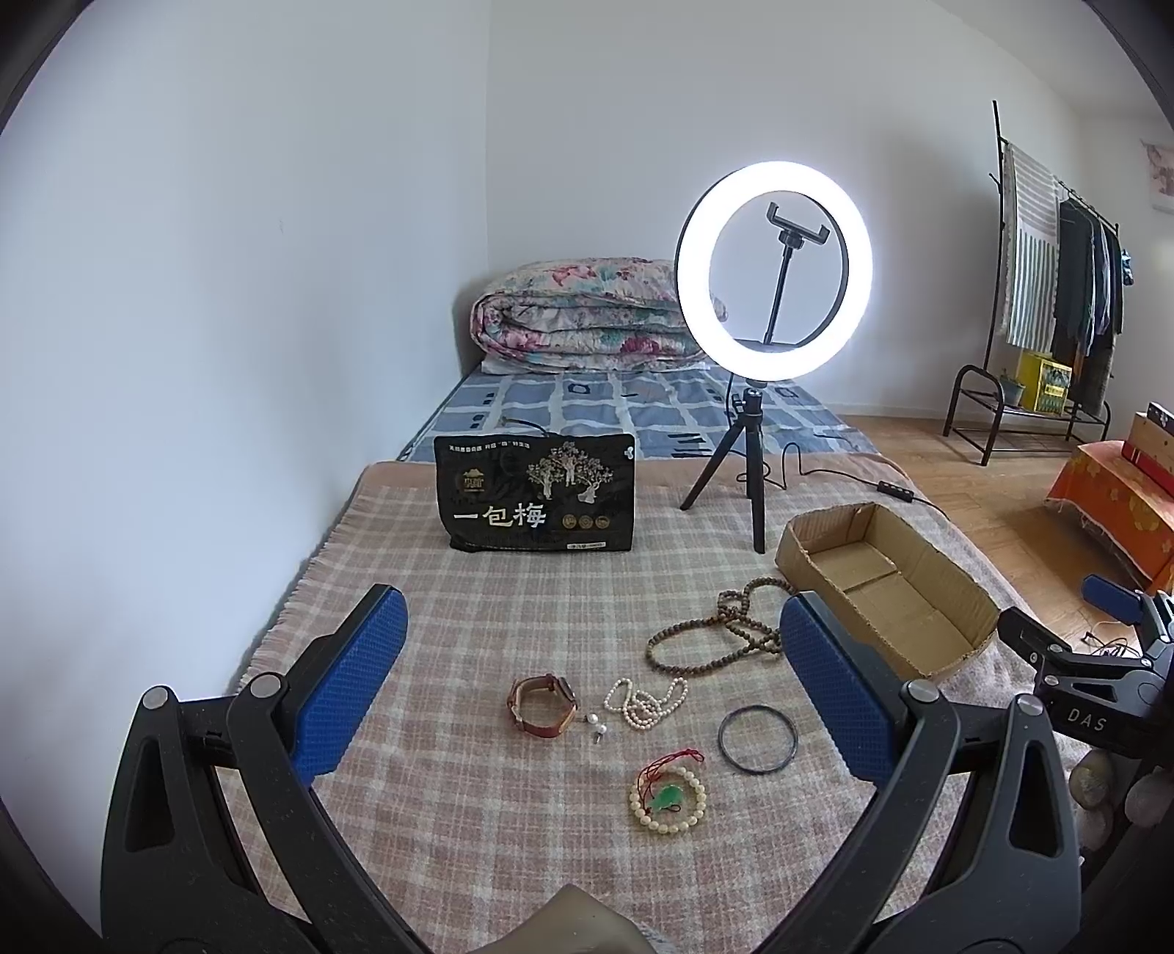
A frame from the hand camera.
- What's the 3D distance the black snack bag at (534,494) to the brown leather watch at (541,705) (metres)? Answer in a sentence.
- The brown leather watch at (541,705) lies at a distance from the black snack bag at (534,494) of about 0.252 metres.
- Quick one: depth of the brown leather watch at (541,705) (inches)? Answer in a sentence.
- Measured from the camera, the brown leather watch at (541,705) is 14.0 inches away.
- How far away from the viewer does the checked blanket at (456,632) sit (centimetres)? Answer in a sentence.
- The camera is separated from the checked blanket at (456,632) by 43.0 centimetres.
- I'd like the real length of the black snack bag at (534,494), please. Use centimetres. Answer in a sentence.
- The longest measurement of the black snack bag at (534,494) is around 23.7 centimetres.
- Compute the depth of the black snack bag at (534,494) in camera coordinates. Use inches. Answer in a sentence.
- The distance between the lens and the black snack bag at (534,494) is 21.0 inches.
